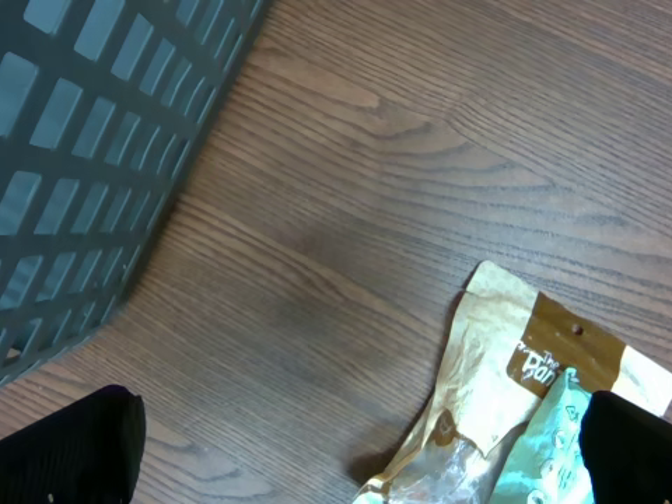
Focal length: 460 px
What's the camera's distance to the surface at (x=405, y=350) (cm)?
31.8 cm
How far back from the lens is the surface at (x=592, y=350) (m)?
0.292 m
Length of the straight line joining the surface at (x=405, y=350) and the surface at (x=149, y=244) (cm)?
19.6 cm
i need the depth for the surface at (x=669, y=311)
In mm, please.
295 mm
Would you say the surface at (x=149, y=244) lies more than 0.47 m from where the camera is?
No
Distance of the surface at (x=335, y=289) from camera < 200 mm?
No
